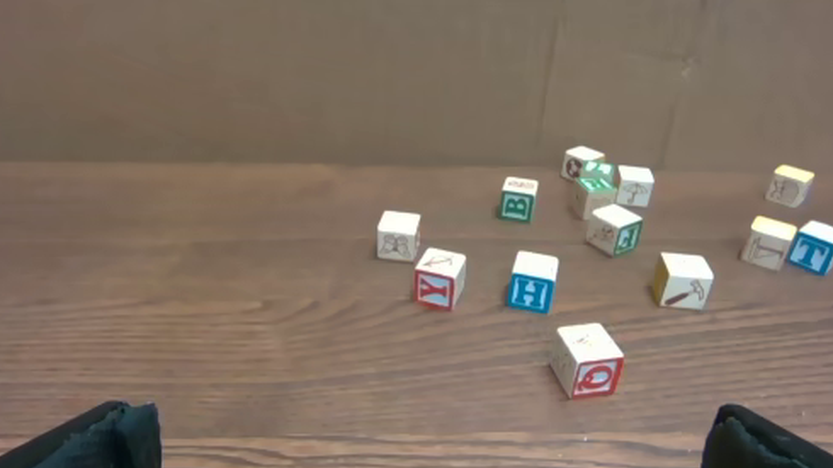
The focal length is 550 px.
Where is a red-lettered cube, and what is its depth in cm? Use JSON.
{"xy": [589, 359], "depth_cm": 31.2}
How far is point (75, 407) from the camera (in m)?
0.308
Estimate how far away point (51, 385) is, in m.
0.322
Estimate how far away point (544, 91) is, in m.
0.595
